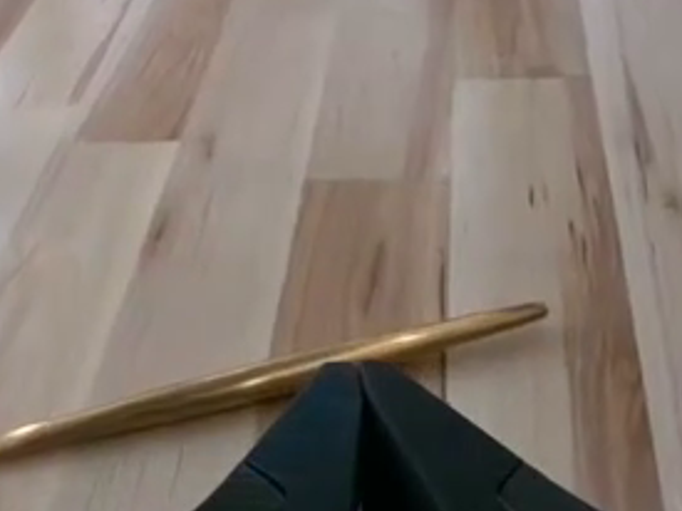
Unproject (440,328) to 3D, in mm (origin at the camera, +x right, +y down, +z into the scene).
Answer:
(24, 18, 196)

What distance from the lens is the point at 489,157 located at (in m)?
0.24

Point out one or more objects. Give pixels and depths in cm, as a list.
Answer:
- bronze knife (112, 422): 18.9 cm

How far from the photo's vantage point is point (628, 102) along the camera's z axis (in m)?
0.25

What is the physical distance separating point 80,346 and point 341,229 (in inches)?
3.07

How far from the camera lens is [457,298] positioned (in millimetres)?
208

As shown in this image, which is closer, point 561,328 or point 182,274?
point 561,328

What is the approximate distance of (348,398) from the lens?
0.09 meters

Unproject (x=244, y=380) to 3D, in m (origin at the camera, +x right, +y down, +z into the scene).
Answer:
(-0.024, 0.030, 0.193)

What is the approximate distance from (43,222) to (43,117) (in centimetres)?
5.6

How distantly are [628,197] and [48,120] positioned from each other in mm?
192

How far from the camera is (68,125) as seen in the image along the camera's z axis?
0.28 m

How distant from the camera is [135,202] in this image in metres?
0.24

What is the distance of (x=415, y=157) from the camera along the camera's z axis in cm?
24.6

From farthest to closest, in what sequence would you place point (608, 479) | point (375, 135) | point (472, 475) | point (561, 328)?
point (375, 135), point (561, 328), point (608, 479), point (472, 475)

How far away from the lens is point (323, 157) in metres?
0.25

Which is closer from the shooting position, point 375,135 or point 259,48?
point 375,135

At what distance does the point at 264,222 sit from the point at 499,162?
7.2 centimetres
